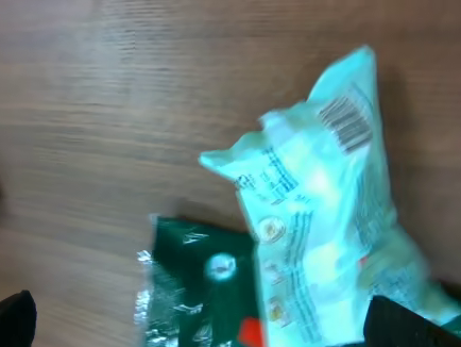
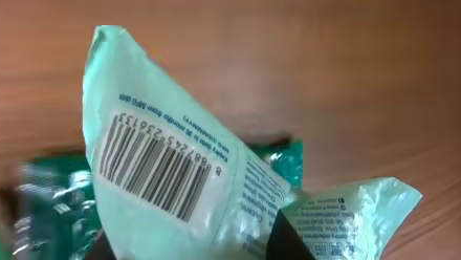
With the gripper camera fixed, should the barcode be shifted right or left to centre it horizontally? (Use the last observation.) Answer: Right.
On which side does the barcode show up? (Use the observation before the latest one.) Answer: Right.
